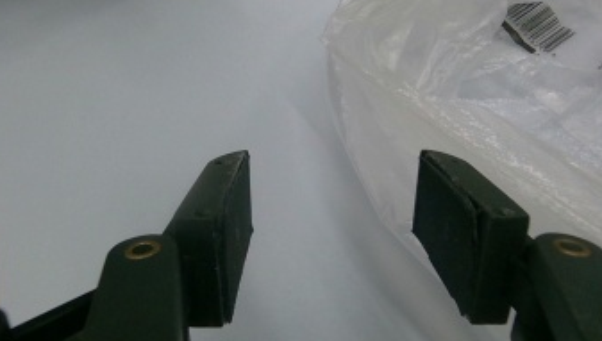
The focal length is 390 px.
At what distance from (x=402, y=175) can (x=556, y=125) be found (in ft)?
0.235

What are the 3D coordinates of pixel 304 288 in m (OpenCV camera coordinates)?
(0.002, 0.047, 0.156)

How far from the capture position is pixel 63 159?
8.54 inches

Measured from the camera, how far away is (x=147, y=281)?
0.205 feet

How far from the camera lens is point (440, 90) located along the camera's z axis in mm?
185

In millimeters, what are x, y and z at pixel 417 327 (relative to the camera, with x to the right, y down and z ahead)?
(42, 57, 140)

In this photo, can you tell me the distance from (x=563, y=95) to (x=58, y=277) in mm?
247

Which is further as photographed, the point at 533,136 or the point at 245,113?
the point at 245,113

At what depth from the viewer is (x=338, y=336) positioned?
14.4cm

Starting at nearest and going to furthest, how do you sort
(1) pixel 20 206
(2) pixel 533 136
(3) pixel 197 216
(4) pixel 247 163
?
(3) pixel 197 216 → (4) pixel 247 163 → (2) pixel 533 136 → (1) pixel 20 206

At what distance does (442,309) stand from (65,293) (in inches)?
6.29

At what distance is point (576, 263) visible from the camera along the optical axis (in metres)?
0.065

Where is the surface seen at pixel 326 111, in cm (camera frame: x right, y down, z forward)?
(1.3, -3.0, 20.1)

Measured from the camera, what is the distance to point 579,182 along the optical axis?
0.150m

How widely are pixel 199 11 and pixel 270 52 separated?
74 mm

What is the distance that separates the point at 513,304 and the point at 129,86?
234 millimetres

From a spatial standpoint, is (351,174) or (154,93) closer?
(351,174)

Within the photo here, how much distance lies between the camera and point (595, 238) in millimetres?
130

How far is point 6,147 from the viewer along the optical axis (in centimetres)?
23.1

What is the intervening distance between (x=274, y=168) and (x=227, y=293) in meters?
0.115

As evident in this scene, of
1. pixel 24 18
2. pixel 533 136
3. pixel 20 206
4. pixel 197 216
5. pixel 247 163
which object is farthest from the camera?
pixel 24 18

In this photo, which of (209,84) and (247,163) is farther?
(209,84)

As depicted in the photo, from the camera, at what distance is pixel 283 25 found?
243 mm
